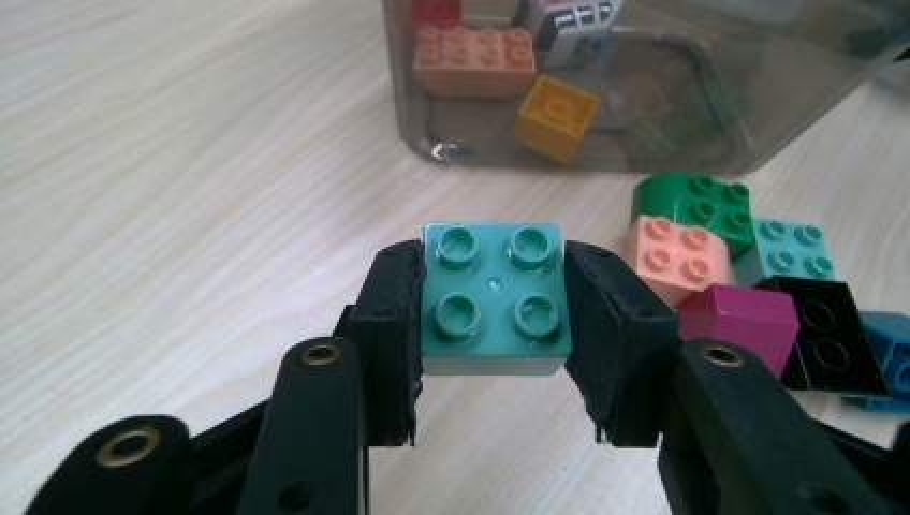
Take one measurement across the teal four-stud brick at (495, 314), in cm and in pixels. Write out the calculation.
Physical span ≈ 3.6 cm
Edge pixels: (495, 224), (495, 374)
Span in the image = 374 − 224 = 150 px
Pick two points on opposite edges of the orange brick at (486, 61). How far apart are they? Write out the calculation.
Physical span ≈ 4.6 cm
Edge pixels: (415, 61), (535, 61)
Span in the image = 535 − 415 = 120 px
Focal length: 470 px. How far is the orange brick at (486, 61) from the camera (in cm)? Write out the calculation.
Distance = focal length × physical span ÷ span in the image = 470 × 4.6 ÷ 120 = 18.0 cm
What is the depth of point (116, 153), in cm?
22.7
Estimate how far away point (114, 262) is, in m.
0.197
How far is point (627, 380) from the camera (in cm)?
7.6
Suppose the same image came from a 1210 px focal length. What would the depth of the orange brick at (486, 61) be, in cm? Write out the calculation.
Distance = focal length × physical span ÷ span in the image = 1210 × 4.6 ÷ 120 = 46.4 cm
